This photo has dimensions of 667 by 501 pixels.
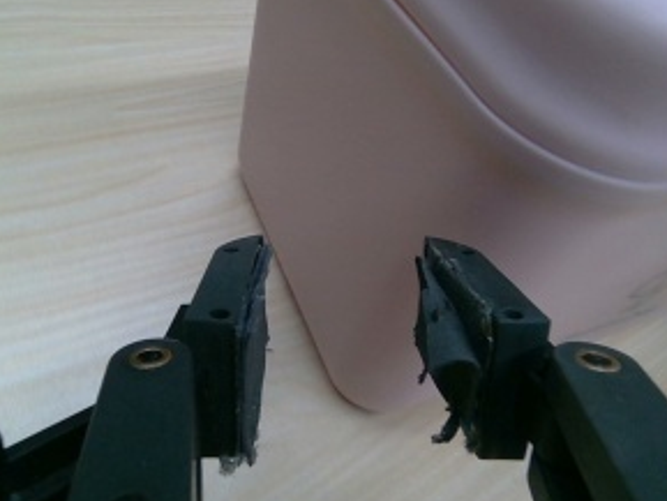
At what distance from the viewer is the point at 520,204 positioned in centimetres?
9.8

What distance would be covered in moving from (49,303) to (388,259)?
129mm

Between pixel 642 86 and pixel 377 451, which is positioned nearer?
pixel 642 86

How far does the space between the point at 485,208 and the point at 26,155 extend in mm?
211

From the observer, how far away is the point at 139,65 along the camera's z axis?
278 mm

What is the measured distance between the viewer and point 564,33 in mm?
86

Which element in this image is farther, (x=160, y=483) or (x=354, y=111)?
(x=354, y=111)

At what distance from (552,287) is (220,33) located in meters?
0.28

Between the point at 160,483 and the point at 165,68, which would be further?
the point at 165,68

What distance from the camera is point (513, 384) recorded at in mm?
77

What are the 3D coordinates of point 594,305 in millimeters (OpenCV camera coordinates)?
(87, 19, 173)

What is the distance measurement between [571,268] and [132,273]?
0.513 feet

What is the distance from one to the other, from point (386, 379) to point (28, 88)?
22.7 cm

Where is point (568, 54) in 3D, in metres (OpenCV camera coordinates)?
(0.041, -0.035, 0.091)

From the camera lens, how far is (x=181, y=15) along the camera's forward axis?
1.055 feet

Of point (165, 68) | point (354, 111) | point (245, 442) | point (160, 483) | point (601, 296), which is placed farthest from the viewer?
point (165, 68)

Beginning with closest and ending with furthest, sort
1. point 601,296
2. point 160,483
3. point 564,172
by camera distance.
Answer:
point 160,483
point 564,172
point 601,296

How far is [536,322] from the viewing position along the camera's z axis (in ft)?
0.24

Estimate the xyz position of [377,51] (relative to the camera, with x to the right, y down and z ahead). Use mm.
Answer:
(10, -44, 112)

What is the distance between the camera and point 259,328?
85mm

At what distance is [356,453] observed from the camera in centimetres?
17.6

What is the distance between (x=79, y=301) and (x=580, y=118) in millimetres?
172

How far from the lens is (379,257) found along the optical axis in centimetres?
14.2
